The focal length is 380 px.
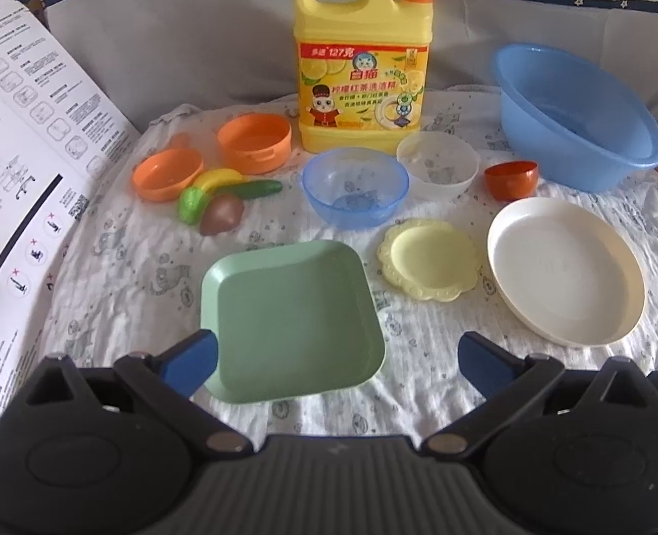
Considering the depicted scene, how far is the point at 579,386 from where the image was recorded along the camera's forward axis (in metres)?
0.079

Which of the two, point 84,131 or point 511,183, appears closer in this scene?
point 511,183

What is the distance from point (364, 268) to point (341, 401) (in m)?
0.128

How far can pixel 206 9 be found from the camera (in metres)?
0.440

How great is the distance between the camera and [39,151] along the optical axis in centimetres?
38.9

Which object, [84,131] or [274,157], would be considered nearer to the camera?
[274,157]

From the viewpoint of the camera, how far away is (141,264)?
35.4 centimetres

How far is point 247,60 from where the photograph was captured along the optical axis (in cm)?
50.4

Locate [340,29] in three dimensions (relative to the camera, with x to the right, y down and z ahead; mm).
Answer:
(11, -240, 326)

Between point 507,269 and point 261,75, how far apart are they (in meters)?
0.448

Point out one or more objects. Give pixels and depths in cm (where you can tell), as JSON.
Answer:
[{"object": "yellow detergent jug", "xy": [362, 69], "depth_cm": 35.9}, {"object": "large white round plate", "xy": [565, 271], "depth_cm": 33.3}, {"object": "big blue basin", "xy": [574, 115], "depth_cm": 48.8}, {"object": "blue clear bowl", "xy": [356, 185]}, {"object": "small red-brown bowl", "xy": [510, 179], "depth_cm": 36.2}, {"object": "small yellow scalloped plate", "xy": [428, 258], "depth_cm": 34.9}]

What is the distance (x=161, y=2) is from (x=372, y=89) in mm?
373

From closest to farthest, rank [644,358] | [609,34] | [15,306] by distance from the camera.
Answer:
[644,358], [15,306], [609,34]

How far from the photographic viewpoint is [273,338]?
0.300 meters

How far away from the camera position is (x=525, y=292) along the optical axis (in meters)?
0.322

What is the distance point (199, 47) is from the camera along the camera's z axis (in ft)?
1.595

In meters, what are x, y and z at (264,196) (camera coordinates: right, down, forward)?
(-0.072, -0.078, 0.407)

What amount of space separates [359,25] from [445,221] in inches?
8.79
